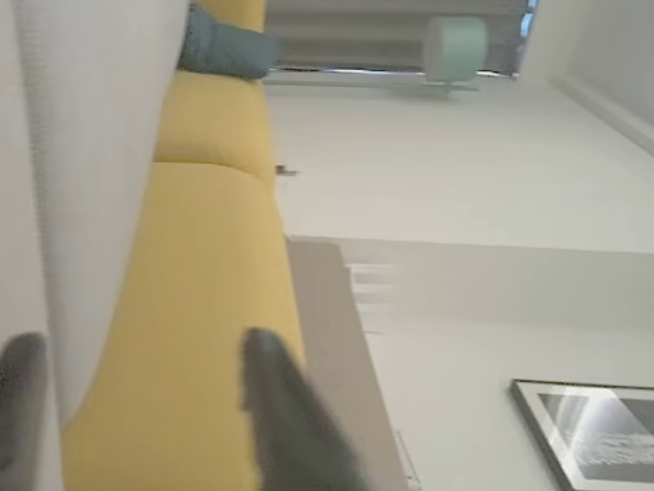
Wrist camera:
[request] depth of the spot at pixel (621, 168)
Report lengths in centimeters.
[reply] 303.8 cm
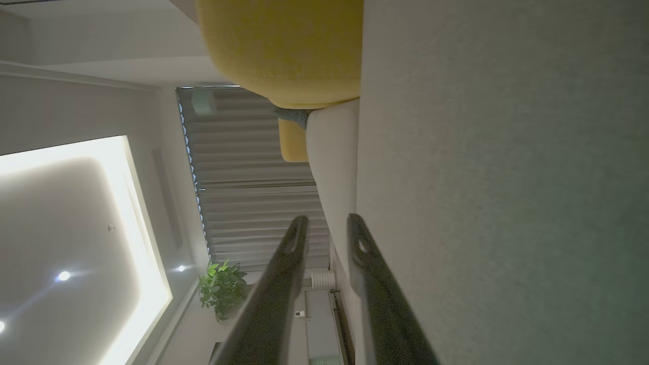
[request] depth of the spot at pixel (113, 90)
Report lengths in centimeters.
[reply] 257.6 cm
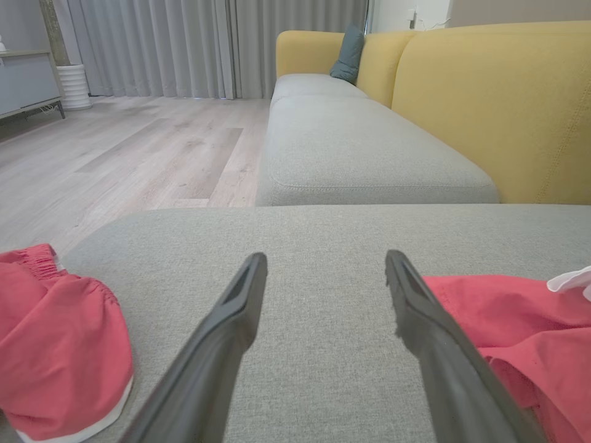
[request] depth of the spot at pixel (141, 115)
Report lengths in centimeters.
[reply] 276.1 cm
